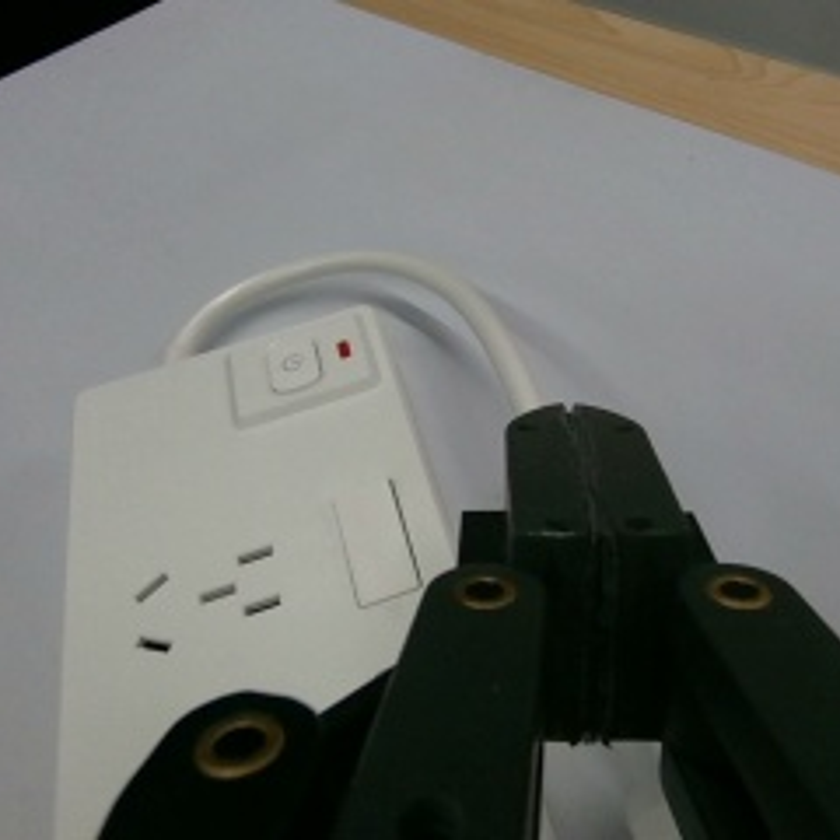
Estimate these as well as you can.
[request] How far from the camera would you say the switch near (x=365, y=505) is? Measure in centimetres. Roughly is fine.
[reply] 17
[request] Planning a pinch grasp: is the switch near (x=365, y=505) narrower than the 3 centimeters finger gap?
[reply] Yes.
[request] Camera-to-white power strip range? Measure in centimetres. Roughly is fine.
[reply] 17
